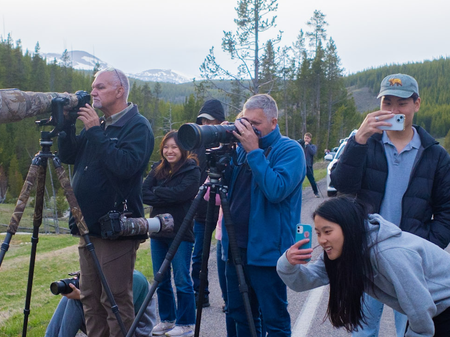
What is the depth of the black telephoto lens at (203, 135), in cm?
394.5
